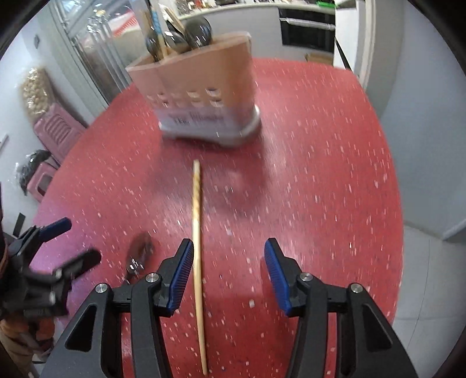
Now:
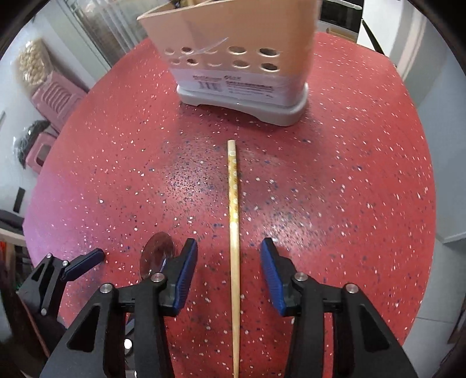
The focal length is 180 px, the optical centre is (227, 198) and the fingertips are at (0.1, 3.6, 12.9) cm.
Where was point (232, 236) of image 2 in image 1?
[194, 232]
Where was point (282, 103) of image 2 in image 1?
[233, 128]
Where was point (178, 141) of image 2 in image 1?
[160, 166]
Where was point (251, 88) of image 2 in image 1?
[209, 120]
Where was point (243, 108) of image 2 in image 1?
[207, 136]
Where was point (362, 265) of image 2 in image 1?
[315, 251]
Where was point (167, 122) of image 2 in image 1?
[152, 152]
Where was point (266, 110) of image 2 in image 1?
[223, 136]
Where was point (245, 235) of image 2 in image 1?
[206, 232]
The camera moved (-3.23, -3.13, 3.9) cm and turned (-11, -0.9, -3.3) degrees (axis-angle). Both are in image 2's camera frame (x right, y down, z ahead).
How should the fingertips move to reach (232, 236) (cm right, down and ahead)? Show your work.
In image 1: (194, 232)
Lens distortion: small
Corrected for the turn = (194, 232) rotated by (11, 0.9, 3.3) degrees = (197, 195)
Shift in y = 195 - 236 = -41 px
Pixels from centre = 195 - 198 = -3 px
Depth = (focal length * move down - pixels from centre * move ahead) / shift = (180 * (-3.13) - (-3) * 3.9) / (-41) = (-563.4 - (-11.7)) / (-41) = -551.7 / (-41) = 13.5 cm
Right of the camera = (x - centre x) * depth / focal length = (232 - 227) * 13.5 / 180 = 0.4 cm
Down from the camera = (y - centre y) * depth / focal length = (236 - 198) * 13.5 / 180 = 2.9 cm
Offset = (right, down, depth) - fingertips = (0.4, 2.9, 13.5) - (0.1, 3.6, 12.9) = (0.3, -0.7, 0.6) cm
Between the fingers? maybe
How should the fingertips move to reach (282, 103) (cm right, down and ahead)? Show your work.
In image 1: (233, 128)
Lens distortion: too large to triangulate
Depth by eye ~ 12.4 cm
Right of the camera ~ 4.4 cm
Down from the camera ~ -7.6 cm
Offset = (right, down, depth) - fingertips = (4.4, -7.6, 12.4) - (0.1, 3.6, 12.9) = (4.3, -11.2, -0.5) cm
Between the fingers? no
